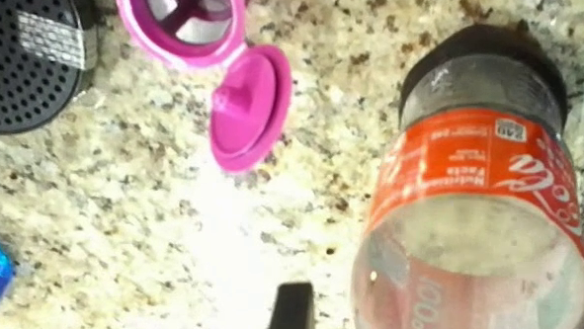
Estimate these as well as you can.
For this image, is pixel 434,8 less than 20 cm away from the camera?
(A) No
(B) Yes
(A)
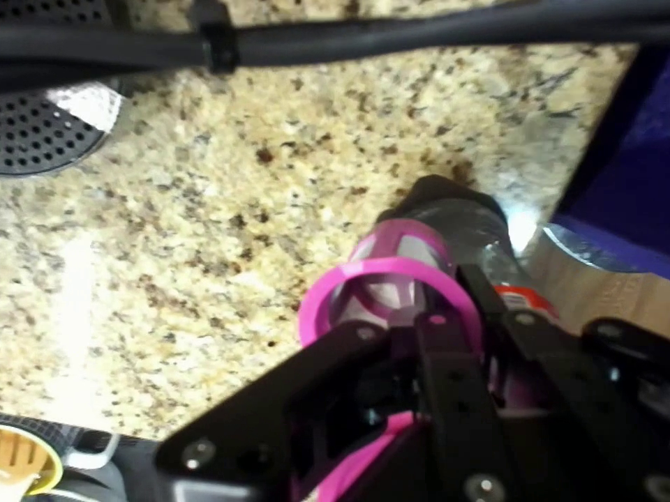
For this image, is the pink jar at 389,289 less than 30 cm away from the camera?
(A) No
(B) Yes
(B)
